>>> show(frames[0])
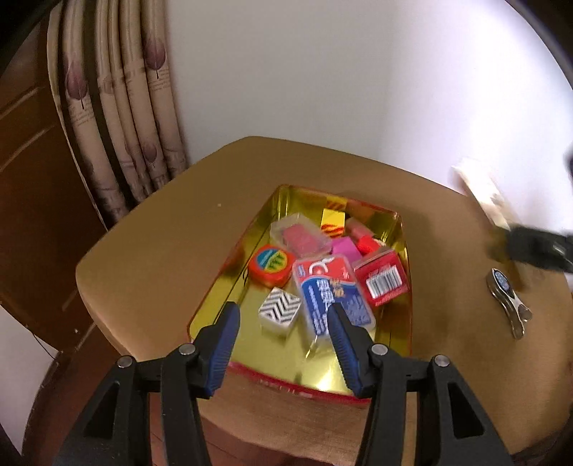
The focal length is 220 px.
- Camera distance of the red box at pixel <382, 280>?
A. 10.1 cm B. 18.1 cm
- B
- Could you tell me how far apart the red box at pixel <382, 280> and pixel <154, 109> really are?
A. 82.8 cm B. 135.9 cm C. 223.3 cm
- A
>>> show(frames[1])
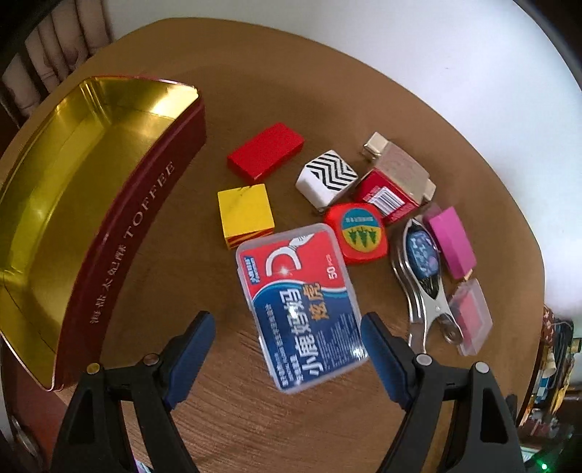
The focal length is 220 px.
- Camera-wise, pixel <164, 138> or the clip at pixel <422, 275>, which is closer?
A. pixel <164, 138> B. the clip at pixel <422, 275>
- A
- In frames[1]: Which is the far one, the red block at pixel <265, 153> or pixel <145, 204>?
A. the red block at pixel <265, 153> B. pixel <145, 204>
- A
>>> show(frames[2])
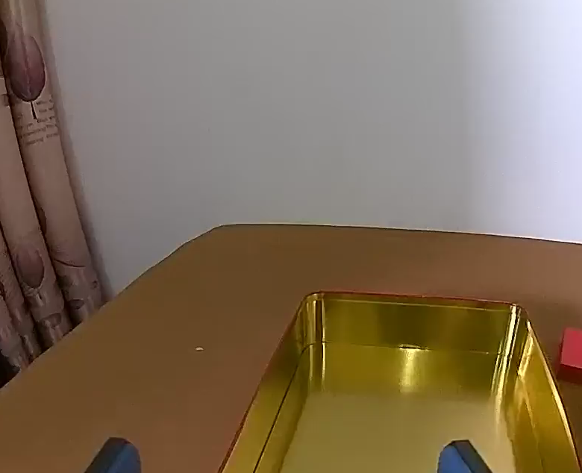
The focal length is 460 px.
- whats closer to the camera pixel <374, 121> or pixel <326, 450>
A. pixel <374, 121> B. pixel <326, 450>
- B
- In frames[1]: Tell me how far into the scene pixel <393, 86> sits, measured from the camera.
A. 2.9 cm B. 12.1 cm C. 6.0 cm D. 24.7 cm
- D
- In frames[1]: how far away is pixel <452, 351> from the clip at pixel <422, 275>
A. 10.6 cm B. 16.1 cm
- A
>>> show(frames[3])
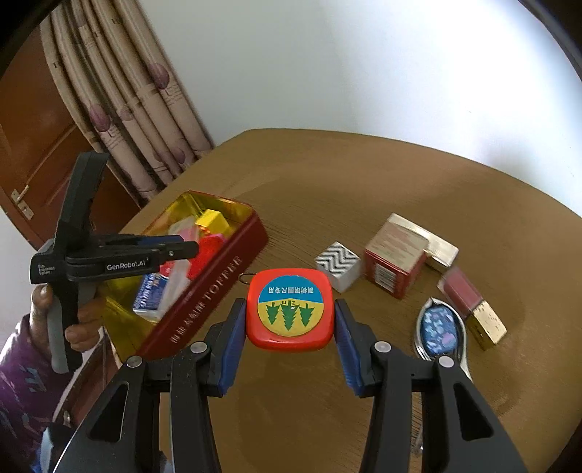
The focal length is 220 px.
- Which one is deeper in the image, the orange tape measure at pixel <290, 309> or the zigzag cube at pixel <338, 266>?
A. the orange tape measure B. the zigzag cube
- B
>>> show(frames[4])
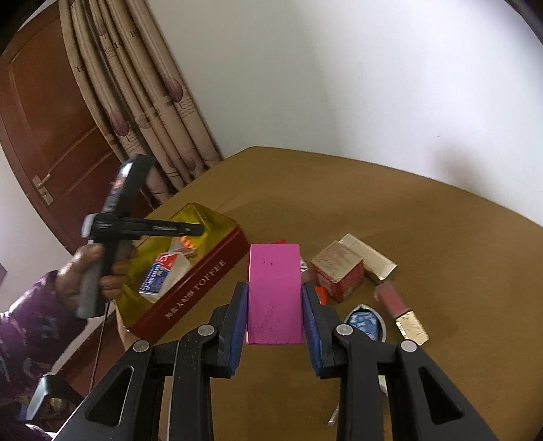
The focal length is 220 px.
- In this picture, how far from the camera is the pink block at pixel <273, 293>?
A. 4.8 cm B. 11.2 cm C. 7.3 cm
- B
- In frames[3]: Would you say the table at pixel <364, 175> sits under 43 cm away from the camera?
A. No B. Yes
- B
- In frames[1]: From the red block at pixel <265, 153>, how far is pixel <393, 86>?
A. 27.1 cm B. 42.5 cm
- A
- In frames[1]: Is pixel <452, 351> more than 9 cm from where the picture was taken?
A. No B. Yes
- B
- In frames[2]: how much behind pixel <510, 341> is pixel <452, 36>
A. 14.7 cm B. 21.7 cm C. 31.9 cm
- B
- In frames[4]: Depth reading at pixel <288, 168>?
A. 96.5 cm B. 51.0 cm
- B
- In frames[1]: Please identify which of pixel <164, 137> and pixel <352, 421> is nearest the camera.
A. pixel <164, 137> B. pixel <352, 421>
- A
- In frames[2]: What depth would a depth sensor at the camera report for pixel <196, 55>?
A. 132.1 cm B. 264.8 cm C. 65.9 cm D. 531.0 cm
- C
